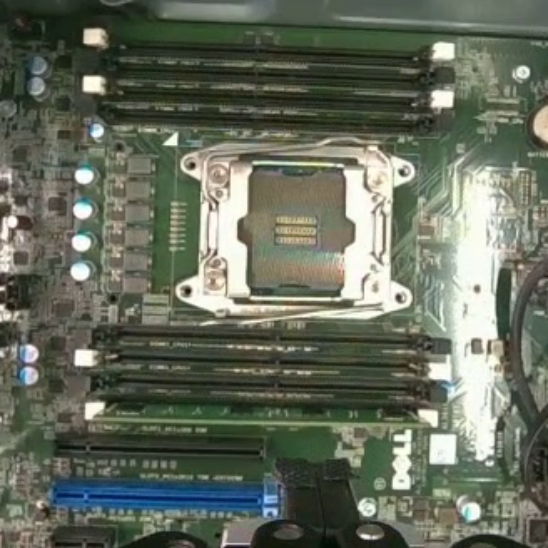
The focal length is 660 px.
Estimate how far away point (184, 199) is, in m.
0.30
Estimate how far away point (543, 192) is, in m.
0.30
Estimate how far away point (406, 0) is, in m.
0.27
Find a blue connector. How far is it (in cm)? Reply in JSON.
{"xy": [159, 495], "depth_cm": 28.4}
